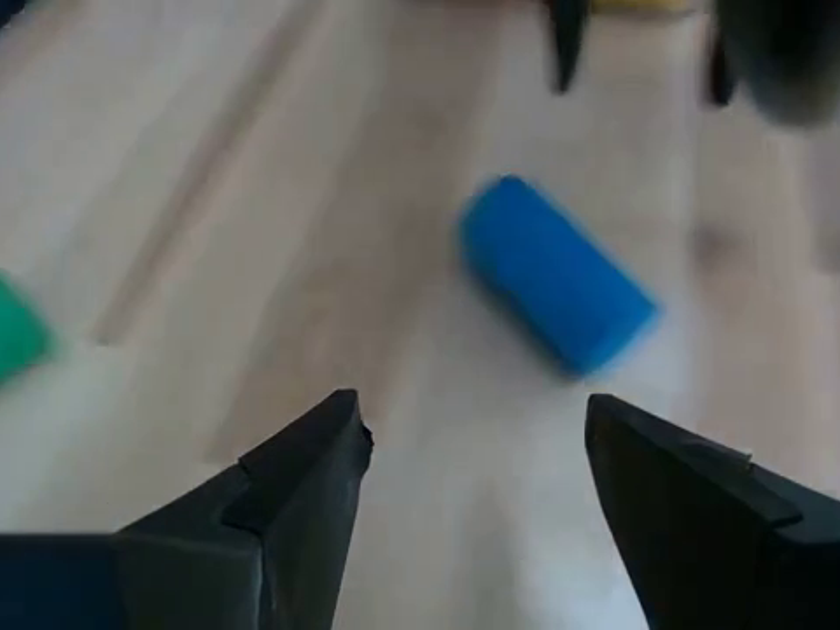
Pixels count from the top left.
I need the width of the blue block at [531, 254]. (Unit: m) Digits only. 0.030
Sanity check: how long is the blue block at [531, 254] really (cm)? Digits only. 6.5
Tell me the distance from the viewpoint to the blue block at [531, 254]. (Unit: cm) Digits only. 17.2
